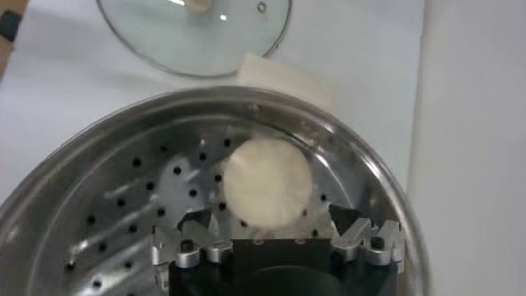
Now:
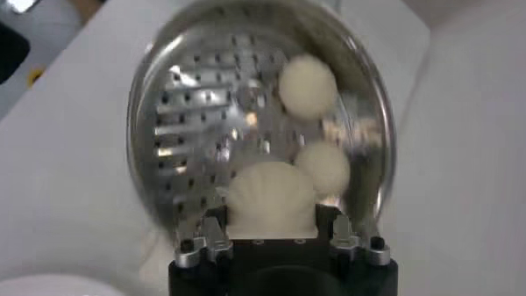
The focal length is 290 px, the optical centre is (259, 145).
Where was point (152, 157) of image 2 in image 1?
out of view
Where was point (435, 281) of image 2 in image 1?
[513, 283]
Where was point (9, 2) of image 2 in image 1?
out of view
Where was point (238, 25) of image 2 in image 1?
[132, 141]
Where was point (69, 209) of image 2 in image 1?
out of view
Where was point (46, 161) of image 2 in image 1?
out of view
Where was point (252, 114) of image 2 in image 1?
hidden
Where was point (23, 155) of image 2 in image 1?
out of view
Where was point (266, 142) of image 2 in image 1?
hidden
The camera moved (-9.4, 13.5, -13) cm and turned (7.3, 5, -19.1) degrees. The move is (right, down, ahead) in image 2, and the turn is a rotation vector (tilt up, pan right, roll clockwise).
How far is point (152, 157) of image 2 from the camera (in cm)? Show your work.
Same point in image 1: out of view, so can't triangulate
Estimated depth ≈ 30.1 cm
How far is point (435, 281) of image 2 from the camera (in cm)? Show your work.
Same point in image 1: (513, 283)
Lens distortion: small
Corrected for the turn = (513, 283) rotated by (-7.3, -5, 19.1) degrees = (427, 396)
Shift in y = 396 − 281 = 115 px
Pixels from centre = 396 − 145 = 251 px
Depth = (focal length × move down − pixels from centre × move ahead) ÷ shift = (290 × 13.5 − 251 × (-13)) ÷ 115 = (3915 − (-3263)) ÷ 115 = 7178 ÷ 115 = 62.4 cm
